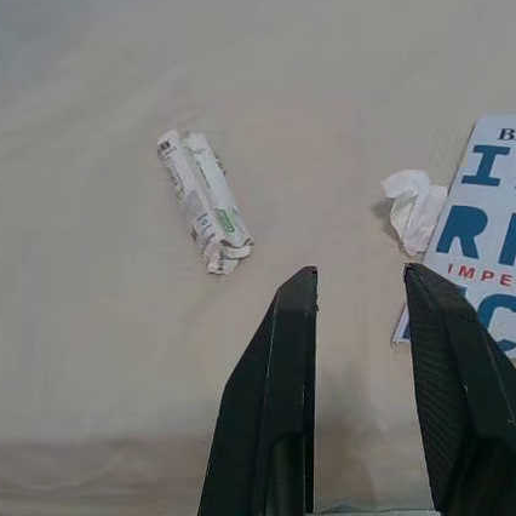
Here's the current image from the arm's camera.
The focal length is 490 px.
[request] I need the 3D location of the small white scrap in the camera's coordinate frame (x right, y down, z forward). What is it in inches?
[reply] [-3.1, -0.5, 13.9]
